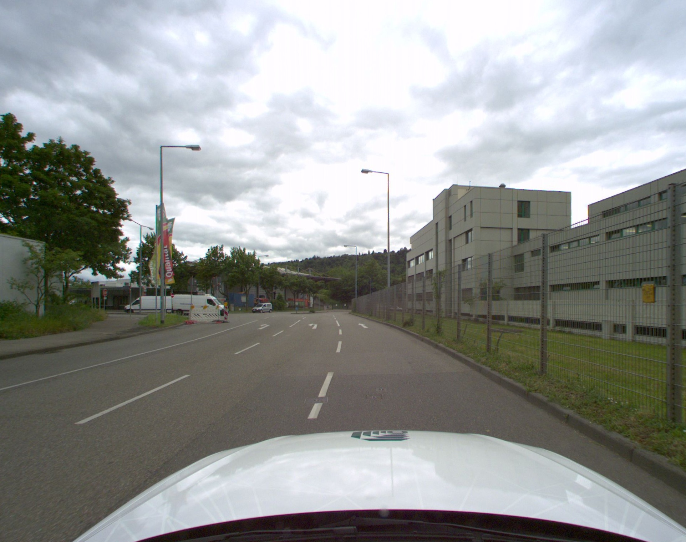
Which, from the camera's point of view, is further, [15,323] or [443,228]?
[443,228]

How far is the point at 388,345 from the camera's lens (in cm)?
1201

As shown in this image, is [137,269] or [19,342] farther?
[137,269]

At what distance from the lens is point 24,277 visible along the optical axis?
18.7 metres

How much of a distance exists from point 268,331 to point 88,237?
47.6 feet

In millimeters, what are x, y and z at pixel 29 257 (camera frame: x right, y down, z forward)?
(-15428, -567, 18945)

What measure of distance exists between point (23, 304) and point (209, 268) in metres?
50.3

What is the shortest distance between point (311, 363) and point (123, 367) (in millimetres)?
4721

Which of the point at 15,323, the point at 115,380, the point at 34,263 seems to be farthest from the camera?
the point at 34,263

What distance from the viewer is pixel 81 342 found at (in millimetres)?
14412

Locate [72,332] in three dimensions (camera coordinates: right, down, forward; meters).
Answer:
(-13.34, 3.12, 18.51)

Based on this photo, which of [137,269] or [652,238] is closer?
[652,238]

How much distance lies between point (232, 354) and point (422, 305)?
8.98 m

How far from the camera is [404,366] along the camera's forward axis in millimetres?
7968

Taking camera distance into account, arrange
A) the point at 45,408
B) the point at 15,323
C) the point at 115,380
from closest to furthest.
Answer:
1. the point at 45,408
2. the point at 115,380
3. the point at 15,323

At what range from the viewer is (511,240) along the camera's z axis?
42.5 meters

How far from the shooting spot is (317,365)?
8491 mm

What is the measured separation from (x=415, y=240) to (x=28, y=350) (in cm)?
6665

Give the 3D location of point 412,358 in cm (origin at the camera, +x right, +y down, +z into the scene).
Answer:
(192, 234, 906)

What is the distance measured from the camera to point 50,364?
10076mm

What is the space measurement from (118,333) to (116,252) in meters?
19.0

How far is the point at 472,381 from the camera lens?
6.28 m

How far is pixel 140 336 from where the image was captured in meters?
17.8
